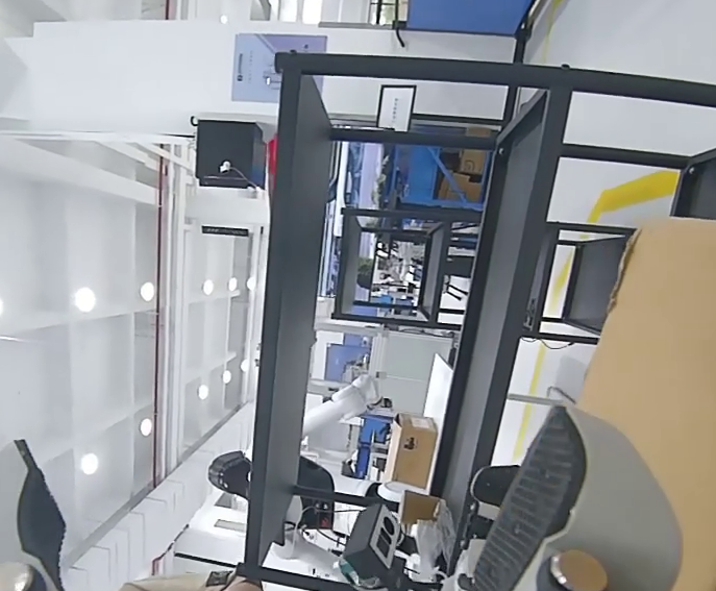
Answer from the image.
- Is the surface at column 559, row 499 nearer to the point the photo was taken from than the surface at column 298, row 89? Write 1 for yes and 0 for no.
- 1
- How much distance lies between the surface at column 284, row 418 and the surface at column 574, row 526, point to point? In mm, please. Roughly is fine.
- 778 mm
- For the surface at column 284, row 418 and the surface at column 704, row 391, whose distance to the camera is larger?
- the surface at column 284, row 418
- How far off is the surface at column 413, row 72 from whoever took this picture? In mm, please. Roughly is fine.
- 691 mm
